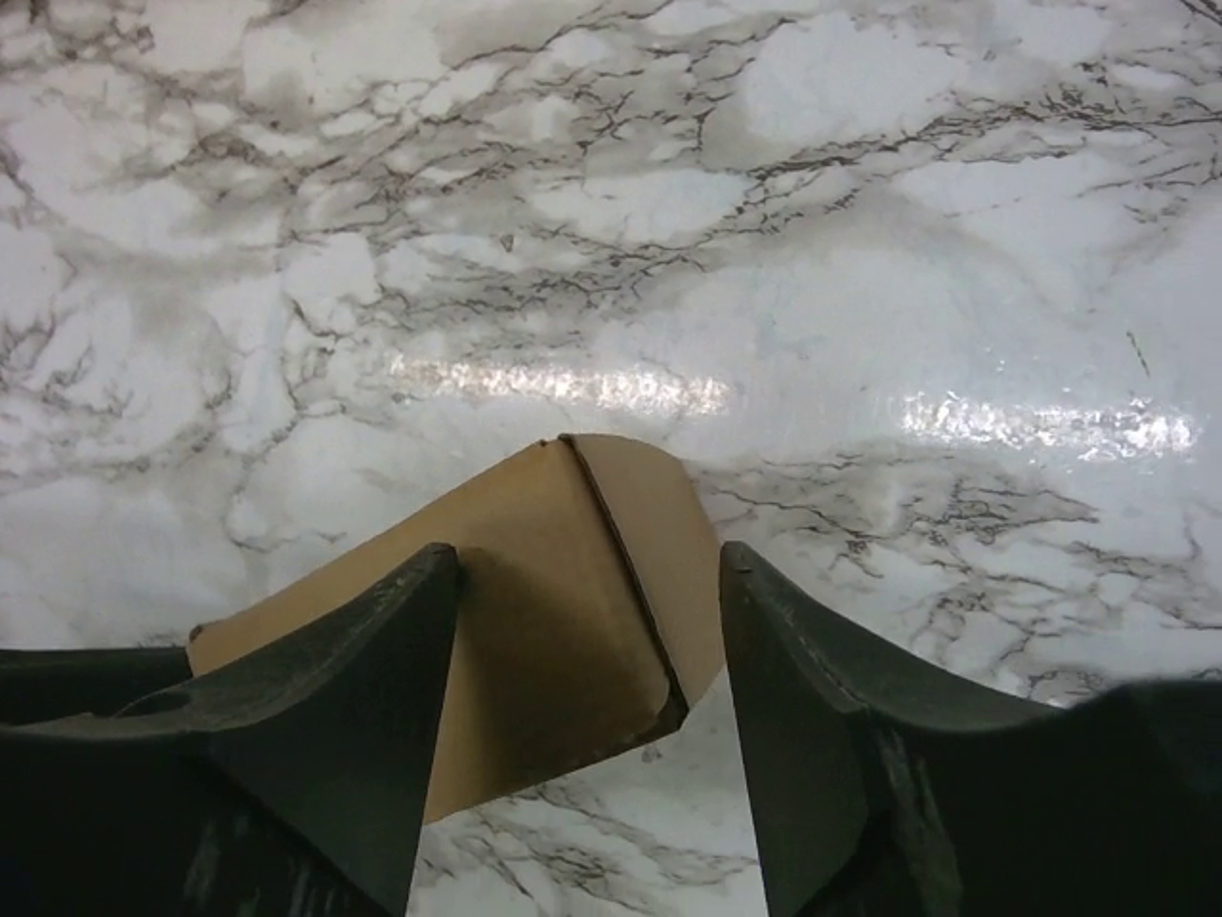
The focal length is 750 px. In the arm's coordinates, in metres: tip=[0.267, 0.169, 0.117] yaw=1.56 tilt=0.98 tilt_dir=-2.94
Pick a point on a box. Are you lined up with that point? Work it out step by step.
Box: pixel (587, 644)
Where the gripper would land, going straight down: (585, 561)
Error right in the picture ~ 0.002 m
Error up in the picture ~ -0.015 m
Picture right, in the arm's axes = (cos(yaw), sin(yaw)) = (cos(1.56), sin(1.56)) = (0.011, 1.000)
Picture up, in the arm's axes = (-sin(yaw), cos(yaw)) = (-1.000, 0.011)
Move = error right * picture right + error up * picture up = 0.002 * (0.011, 1.000) + (-0.015) * (-1.000, 0.011) = (0.015, 0.002) m
New position = tip + move = (0.267, 0.169) + (0.015, 0.002) = (0.282, 0.171) m
Length of the move = sqrt(0.015**2 + 0.002**2) = 0.015 m
Lined up (within 0.02 m)? 0.015 < 0.02, so yes
